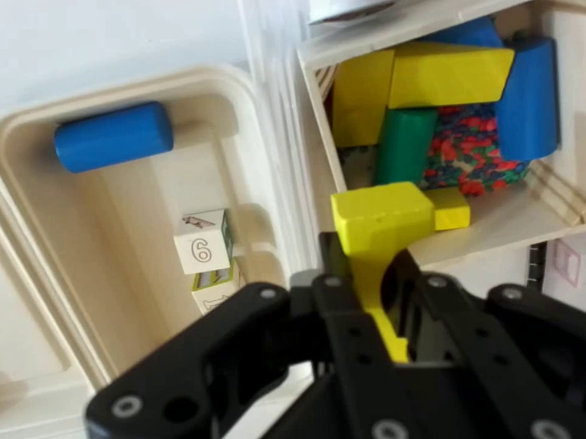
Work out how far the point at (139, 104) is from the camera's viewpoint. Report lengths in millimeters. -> ~254 mm
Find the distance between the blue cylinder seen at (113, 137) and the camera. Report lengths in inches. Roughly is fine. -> ~10 in
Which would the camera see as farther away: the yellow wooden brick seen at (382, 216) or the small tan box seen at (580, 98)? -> The small tan box
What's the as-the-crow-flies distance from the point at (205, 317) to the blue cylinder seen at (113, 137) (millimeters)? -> ~175 mm
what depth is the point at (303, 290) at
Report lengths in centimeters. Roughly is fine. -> ~13 cm
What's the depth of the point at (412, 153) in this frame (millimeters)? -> ~253 mm
